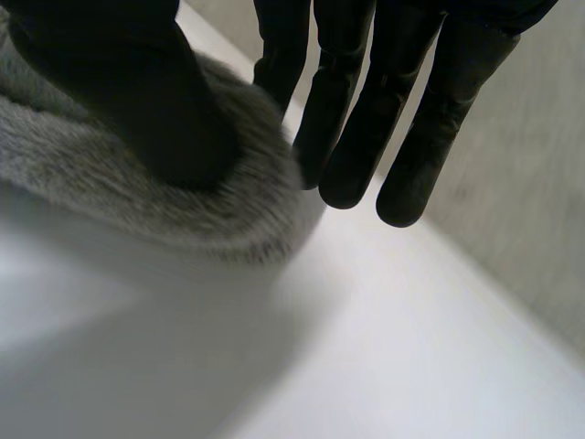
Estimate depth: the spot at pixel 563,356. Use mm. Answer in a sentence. The camera is separated from the spot at pixel 563,356 by 494mm.
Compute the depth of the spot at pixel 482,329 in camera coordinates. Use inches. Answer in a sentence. The camera is separated from the spot at pixel 482,329 by 16.7in.
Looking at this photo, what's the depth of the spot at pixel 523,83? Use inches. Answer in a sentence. Measured from the camera, the spot at pixel 523,83 is 20.0in away.
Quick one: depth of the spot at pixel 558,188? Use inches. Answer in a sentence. Looking through the camera, the spot at pixel 558,188 is about 19.6in away.
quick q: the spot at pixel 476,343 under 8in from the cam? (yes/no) no
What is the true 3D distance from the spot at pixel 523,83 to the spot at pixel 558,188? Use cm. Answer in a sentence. The spot at pixel 558,188 lies at a distance from the spot at pixel 523,83 of about 15.7cm.
